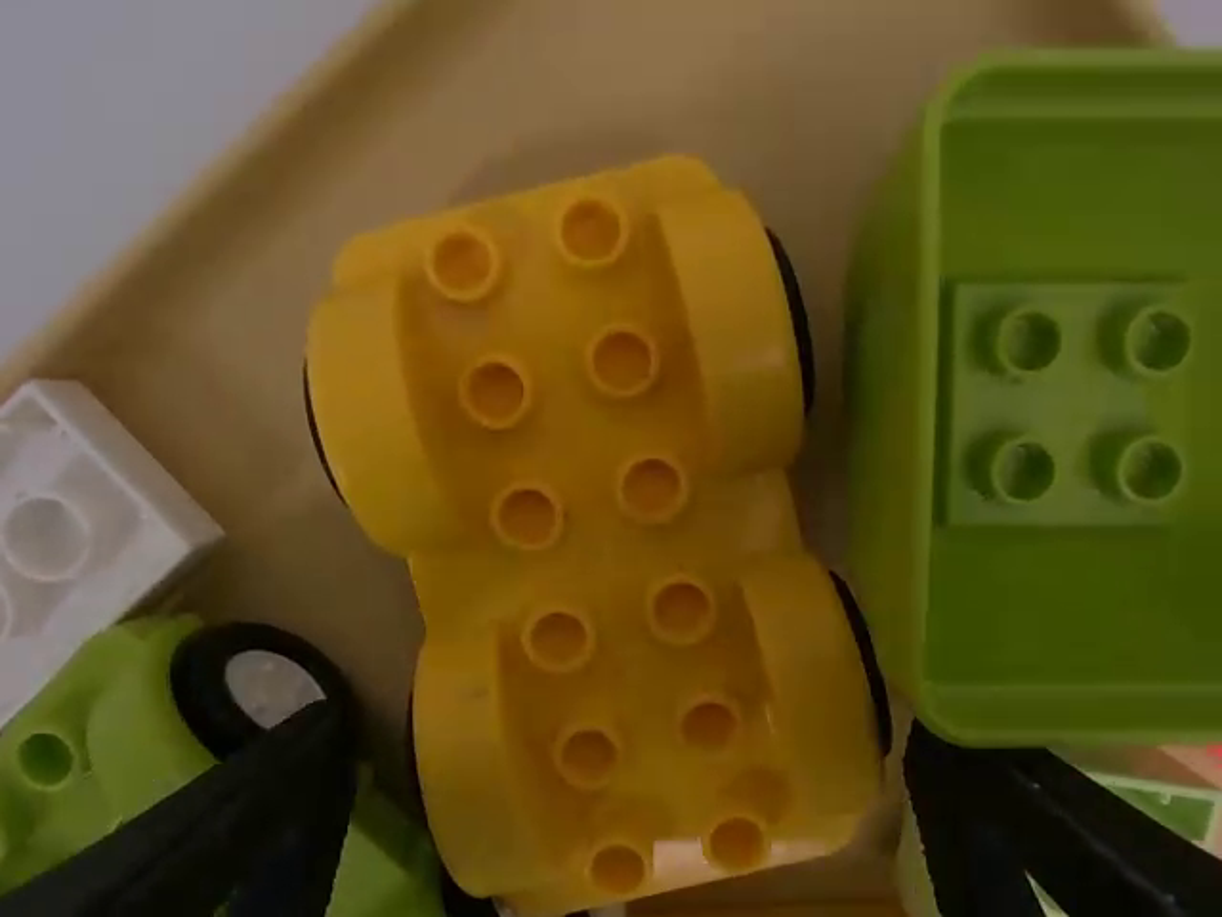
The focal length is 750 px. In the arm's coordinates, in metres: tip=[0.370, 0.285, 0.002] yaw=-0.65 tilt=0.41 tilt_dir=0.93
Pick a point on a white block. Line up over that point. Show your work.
White block: at (88, 526)
Spot straight below the gripper: (631, 736)
Error right in the picture ≈ -0.078 m
Error up in the picture ≈ 0.025 m
Picture right, in the arm's axes = (cos(yaw), sin(yaw)) = (cos(-0.65), sin(-0.65)) = (0.796, -0.605)
Picture up, in the arm's axes = (-sin(yaw), cos(yaw)) = (0.605, 0.796)
Move = error right × picture right + error up × picture up = -0.078 × (0.796, -0.605) + 0.025 × (0.605, 0.796) = (-0.047, 0.067) m
Goal = tip + move = (0.370, 0.285) + (-0.047, 0.067) = (0.323, 0.352) m
Length of the move = √((-0.047)² + 0.067²) = 0.082 m
Lined up already (within 0.02 m)? 0.082 ≥ 0.02, so no
